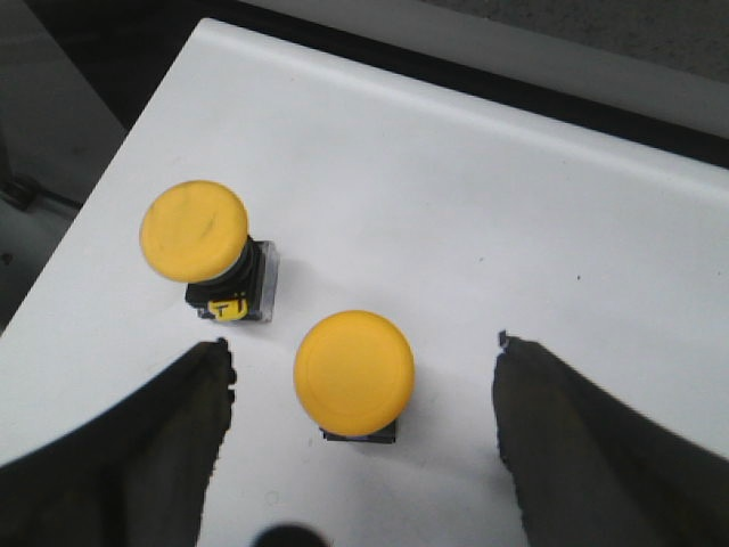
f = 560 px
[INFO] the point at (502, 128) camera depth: 0.288 m
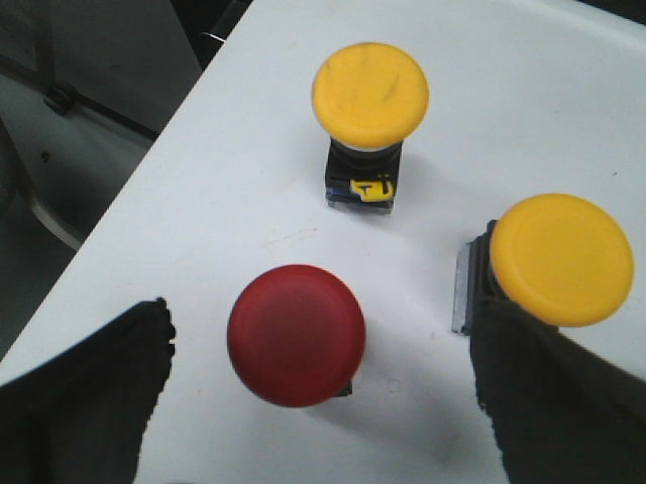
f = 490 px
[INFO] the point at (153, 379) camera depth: 0.103 m
